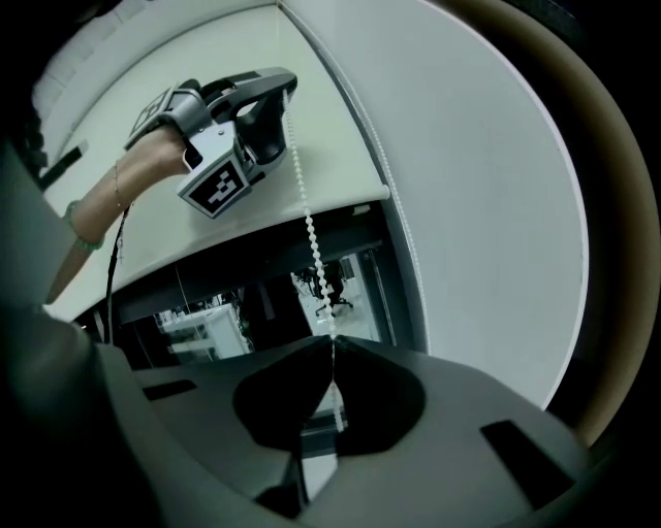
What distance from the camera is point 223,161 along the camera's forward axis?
10.4 cm

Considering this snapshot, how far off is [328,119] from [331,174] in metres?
0.154

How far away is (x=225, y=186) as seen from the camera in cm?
13.3

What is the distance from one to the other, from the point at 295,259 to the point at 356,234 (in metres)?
0.131

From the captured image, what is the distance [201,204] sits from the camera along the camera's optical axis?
5.09 inches

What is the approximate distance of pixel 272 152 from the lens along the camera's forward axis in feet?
0.503

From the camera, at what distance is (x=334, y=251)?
0.305 m

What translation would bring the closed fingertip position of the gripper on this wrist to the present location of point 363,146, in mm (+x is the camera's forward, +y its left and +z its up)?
(156, -69, 277)

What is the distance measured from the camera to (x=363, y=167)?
0.259 meters

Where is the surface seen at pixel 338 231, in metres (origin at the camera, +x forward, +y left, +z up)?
(0.305, -0.014, 0.059)

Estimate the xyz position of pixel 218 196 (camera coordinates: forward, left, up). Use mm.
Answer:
(136, 118, 68)

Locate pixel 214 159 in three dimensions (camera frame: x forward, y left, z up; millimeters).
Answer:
(97, 97, 84)

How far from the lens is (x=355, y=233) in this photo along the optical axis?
0.309m

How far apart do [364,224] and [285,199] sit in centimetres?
16.1

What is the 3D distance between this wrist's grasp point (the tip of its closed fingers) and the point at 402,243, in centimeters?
23.4

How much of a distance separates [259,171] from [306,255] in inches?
6.70

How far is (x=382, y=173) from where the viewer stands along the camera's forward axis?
0.869ft

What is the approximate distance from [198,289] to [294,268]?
225 millimetres

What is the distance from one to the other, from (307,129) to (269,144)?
17.0 cm

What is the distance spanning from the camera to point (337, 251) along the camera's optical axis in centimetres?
30.6

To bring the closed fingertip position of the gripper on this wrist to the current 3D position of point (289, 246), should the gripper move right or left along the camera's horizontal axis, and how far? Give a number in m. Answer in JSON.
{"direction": "left", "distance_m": 0.074}
